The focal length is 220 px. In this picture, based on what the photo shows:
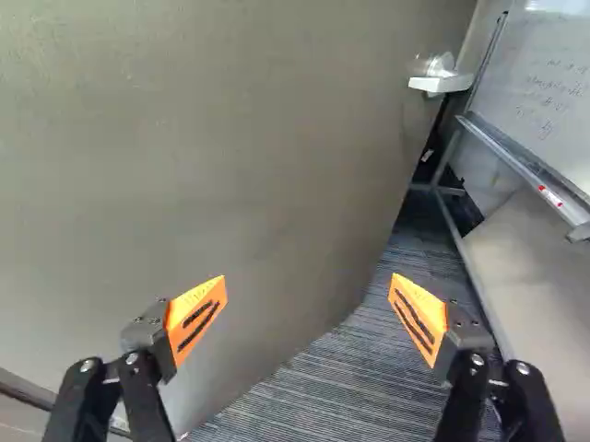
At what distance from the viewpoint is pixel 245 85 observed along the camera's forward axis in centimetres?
25.9

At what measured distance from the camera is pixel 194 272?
371 millimetres

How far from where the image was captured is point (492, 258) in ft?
3.931

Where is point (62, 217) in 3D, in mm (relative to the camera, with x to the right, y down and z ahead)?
(-251, -13, 224)

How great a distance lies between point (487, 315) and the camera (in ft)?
3.515

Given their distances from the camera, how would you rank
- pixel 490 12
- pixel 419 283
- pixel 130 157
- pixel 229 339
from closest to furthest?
pixel 130 157
pixel 229 339
pixel 419 283
pixel 490 12

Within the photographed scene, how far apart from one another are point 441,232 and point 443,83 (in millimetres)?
1444

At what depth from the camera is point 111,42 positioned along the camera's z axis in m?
0.177

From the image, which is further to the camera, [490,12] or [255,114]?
[490,12]

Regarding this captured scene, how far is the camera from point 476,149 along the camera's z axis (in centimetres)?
182.6

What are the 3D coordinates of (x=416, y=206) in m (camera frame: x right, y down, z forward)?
(0.959, -0.197, 1.845)

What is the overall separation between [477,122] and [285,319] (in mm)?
1631

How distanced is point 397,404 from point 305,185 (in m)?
0.964

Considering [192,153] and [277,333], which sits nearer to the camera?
[192,153]

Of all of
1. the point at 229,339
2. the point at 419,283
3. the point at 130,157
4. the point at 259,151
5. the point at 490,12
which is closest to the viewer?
the point at 130,157

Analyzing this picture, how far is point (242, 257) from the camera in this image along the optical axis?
0.421 m

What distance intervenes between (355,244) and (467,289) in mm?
1010

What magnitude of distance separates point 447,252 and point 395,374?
2.972 ft

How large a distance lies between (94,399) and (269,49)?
331 millimetres

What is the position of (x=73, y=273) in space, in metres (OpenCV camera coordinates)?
(-0.278, 0.053, 0.261)

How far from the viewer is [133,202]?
25.7 centimetres

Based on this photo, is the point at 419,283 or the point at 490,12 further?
the point at 490,12

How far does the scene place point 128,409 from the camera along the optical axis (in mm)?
82
